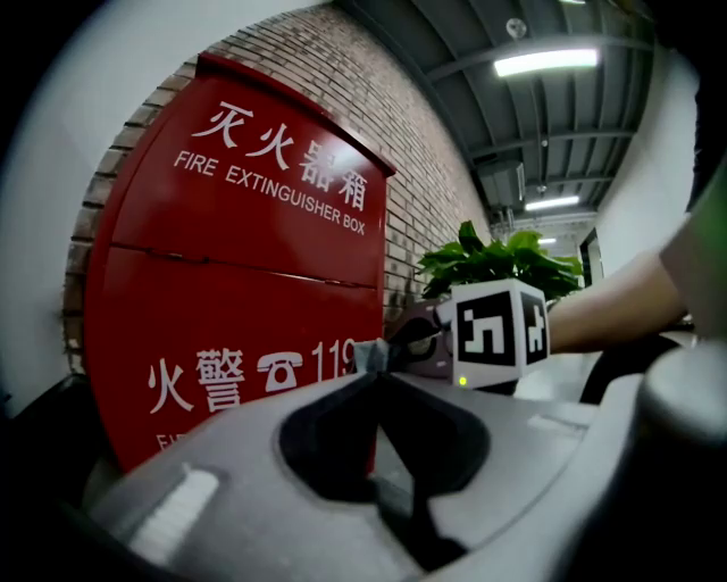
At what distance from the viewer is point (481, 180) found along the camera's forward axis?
231.6cm

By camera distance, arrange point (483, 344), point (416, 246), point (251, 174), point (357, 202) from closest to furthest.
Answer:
point (483, 344)
point (251, 174)
point (357, 202)
point (416, 246)

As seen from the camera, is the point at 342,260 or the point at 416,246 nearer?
the point at 342,260

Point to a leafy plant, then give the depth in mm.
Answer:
[499, 258], 385 mm

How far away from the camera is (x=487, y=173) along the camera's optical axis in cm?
216.7

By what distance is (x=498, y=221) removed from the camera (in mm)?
3468

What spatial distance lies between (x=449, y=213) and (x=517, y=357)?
4.436ft

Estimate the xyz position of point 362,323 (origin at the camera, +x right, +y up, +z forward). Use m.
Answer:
(-0.010, -0.048, 0.232)

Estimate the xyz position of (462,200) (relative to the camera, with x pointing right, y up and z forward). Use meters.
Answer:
(0.992, 0.944, 1.596)

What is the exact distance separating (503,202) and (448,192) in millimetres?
2697

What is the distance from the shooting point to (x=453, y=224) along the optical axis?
1.238 m

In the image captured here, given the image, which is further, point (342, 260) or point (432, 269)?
point (432, 269)

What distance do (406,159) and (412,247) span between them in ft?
1.557

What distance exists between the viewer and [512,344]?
87mm

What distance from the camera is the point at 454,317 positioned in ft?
0.457

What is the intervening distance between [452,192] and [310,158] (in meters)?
1.547

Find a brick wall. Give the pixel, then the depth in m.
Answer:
(425,194), 0.878 m

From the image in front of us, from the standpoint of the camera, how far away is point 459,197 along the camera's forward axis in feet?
4.868

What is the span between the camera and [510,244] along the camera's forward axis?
0.386 m
